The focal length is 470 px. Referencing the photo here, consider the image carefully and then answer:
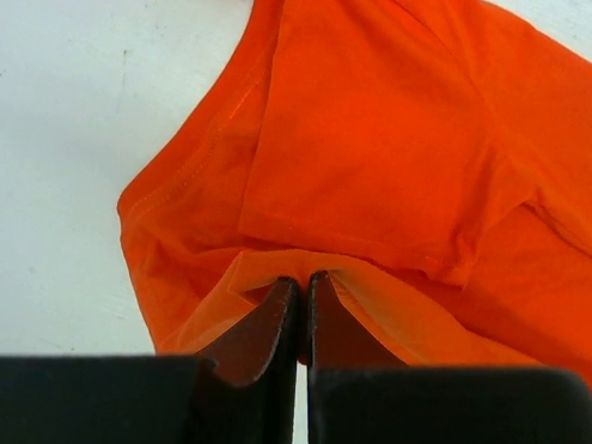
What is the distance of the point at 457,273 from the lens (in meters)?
0.29

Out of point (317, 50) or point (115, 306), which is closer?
point (317, 50)

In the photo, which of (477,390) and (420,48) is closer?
(477,390)

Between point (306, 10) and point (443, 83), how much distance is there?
9.2 centimetres

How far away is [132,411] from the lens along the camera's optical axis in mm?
33

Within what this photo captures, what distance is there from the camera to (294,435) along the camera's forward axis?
2.04 inches

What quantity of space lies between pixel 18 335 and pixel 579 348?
1.243ft

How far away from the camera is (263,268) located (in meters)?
0.16

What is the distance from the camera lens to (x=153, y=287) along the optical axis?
0.30 m

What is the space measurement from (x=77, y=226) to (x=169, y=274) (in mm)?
75

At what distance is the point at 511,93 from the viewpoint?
0.916 ft

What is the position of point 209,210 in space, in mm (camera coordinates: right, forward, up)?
(-54, 299, 8)

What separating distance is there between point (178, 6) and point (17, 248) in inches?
7.69

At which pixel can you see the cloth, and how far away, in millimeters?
[416, 158], 284 millimeters

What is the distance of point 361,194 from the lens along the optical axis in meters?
0.29

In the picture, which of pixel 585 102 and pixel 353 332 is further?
pixel 585 102

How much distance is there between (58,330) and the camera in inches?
13.07

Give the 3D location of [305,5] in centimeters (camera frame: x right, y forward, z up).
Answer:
(0.6, 27.0, 12.6)
